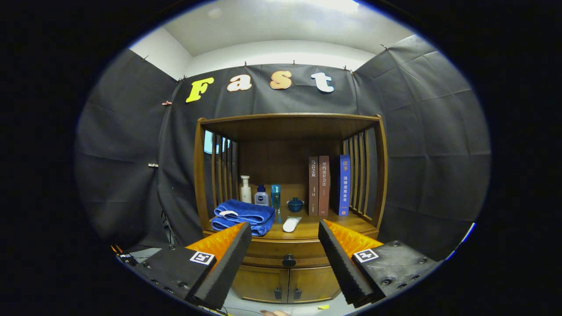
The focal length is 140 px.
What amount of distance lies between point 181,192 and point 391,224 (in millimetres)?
1678

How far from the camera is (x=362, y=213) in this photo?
43.9cm

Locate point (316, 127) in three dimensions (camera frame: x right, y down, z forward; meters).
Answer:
(0.106, -0.139, 0.460)

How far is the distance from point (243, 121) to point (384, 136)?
0.406 metres

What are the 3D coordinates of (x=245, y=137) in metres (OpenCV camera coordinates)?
(-0.169, -0.131, 0.600)

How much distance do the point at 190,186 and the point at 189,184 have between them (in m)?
0.022

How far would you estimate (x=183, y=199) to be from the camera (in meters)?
1.017

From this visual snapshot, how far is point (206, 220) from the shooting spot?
35.9 cm

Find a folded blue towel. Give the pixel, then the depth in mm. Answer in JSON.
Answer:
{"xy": [241, 216], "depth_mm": 389}

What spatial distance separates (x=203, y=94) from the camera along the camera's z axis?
1.071 meters

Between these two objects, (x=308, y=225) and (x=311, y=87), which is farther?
(x=311, y=87)

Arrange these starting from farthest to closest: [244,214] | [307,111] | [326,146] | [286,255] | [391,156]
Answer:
[307,111]
[391,156]
[326,146]
[244,214]
[286,255]

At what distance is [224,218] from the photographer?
37.1 cm

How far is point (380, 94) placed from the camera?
85.7 cm

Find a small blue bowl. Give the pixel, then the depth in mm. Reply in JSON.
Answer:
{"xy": [295, 203], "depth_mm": 565}

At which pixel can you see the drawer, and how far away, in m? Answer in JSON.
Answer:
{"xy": [287, 254], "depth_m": 0.314}

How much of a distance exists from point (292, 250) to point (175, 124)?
1446 mm

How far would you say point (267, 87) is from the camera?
1.095 m

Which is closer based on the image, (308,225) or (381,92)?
(308,225)

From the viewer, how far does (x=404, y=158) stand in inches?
26.35
